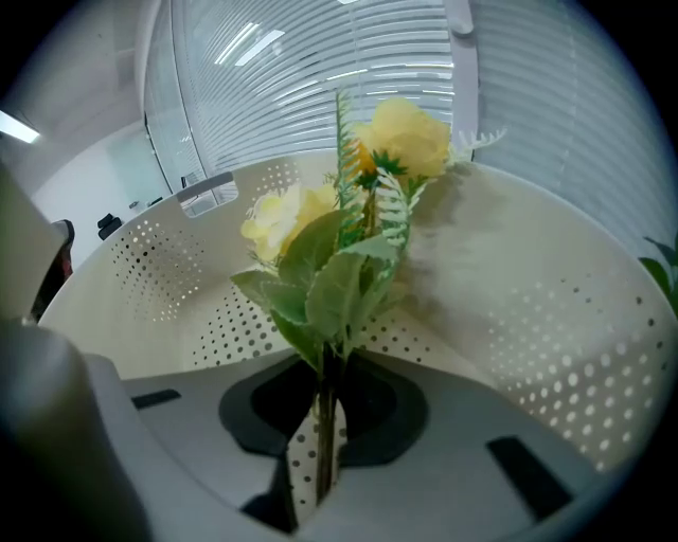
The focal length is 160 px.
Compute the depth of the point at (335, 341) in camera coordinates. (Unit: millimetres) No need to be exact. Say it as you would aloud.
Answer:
Eighty-five millimetres.
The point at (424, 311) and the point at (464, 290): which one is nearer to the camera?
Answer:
The point at (464, 290).
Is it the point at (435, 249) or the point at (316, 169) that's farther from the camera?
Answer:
The point at (316, 169).
